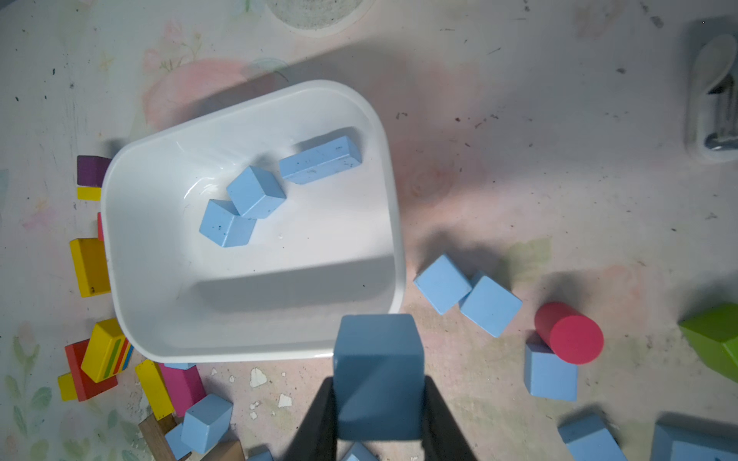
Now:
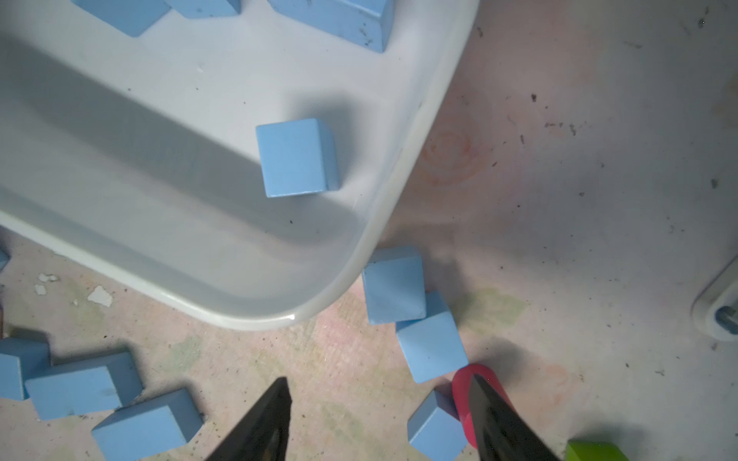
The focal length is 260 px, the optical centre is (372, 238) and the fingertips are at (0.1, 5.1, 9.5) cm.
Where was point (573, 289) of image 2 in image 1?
[576, 205]
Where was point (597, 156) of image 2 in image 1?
[523, 117]
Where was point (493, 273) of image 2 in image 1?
[509, 233]
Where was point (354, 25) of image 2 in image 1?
[340, 164]
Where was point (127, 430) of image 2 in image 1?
out of view
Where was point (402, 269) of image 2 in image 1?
[439, 268]
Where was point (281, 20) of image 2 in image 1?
[307, 186]
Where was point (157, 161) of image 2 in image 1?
[283, 297]
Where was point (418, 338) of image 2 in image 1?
[477, 305]
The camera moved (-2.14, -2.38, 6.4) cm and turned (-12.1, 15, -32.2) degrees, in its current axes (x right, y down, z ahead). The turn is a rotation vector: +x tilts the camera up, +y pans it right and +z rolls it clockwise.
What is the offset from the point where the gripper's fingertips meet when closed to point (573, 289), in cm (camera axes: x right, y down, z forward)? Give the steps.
In image 1: (576, 205)
Lens distortion: small
Without the rotation = (576, 205) rotated by (12.1, -15, 32.2) degrees = (489, 242)
Parallax in x = 489 - 573 = -84 px
Pixels from centre = 489 - 372 = 117 px
Depth = (focal length * move right - pixels from centre * move ahead) / parallax = (260 * (-2.14) - 117 * 6.4) / (-84) = (-556.4 - 748.8) / (-84) = -1305.2 / (-84) = 15.5 cm
Right of the camera ~ 12.0 cm
Down from the camera ~ 2.8 cm
From the fingertips = (right, down, depth) - fingertips = (12.0, 2.8, 15.5) - (0.1, 5.1, 9.5) = (11.9, -2.3, 6.0) cm
Between the fingers? no
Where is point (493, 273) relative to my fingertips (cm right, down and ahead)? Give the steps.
In image 1: (509, 233)
Lens distortion: small
Without the rotation = (509, 233) rotated by (12.1, -15, 32.2) degrees = (432, 233)
Parallax in x = 432 - 493 = -61 px
Pixels from centre = 432 - 372 = 60 px
Depth = (focal length * move right - pixels from centre * move ahead) / parallax = (260 * (-2.14) - 60 * 6.4) / (-61) = (-556.4 - 384) / (-61) = -940.4 / (-61) = 15.4 cm
Right of the camera ~ 7.1 cm
Down from the camera ~ 1.9 cm
From the fingertips = (right, down, depth) - fingertips = (7.1, 1.9, 15.4) - (0.1, 5.1, 9.5) = (7.0, -3.2, 5.9) cm
Between the fingers? no
